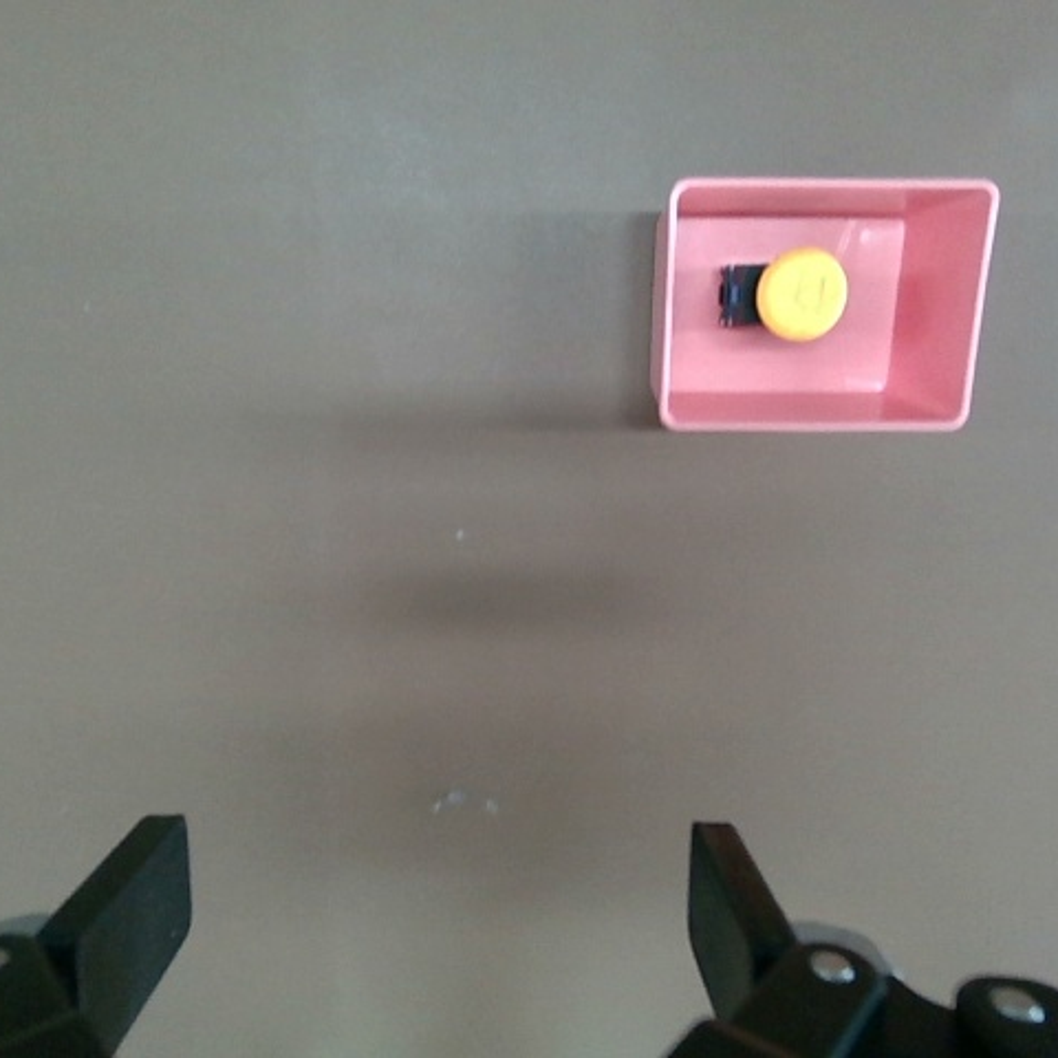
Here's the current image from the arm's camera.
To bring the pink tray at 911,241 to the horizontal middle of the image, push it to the left.
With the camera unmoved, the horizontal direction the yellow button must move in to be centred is left.
